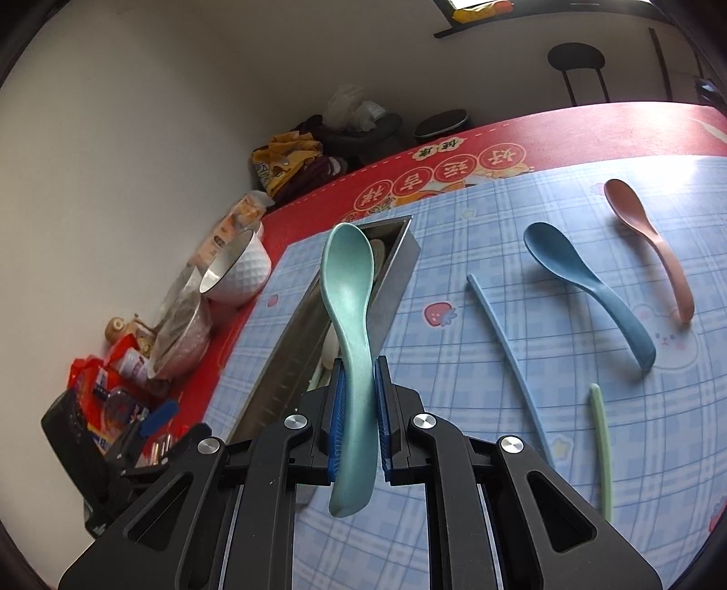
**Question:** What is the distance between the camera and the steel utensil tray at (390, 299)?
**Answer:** 24.4 cm

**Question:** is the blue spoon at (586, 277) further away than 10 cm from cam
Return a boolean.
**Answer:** true

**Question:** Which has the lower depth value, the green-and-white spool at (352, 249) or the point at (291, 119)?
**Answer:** This image doesn't seem to have a green-and-white spool in it.

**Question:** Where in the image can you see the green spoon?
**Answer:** (347, 290)

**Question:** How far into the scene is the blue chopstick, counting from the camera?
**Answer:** 17.7 cm

